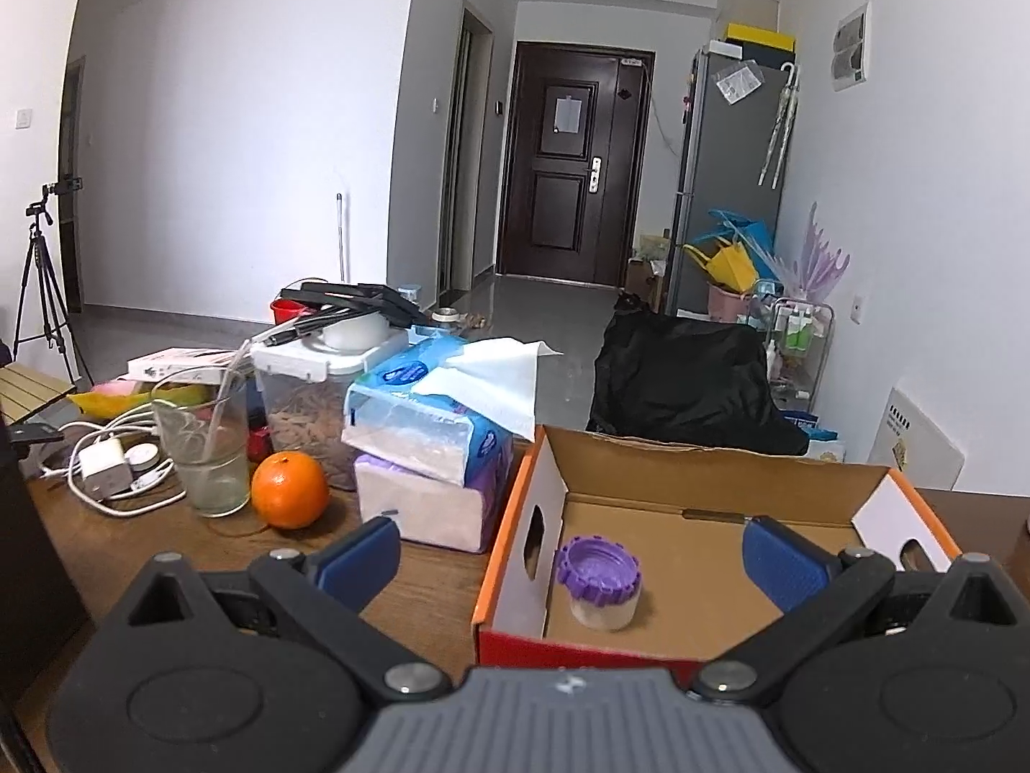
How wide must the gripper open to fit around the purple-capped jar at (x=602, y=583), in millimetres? Roughly 55 mm
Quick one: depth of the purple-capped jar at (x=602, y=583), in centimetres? Roughly 32.2 cm
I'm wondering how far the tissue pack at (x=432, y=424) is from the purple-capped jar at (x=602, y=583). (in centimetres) Roughly 15.3 cm
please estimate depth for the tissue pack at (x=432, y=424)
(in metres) Roughly 0.356 m
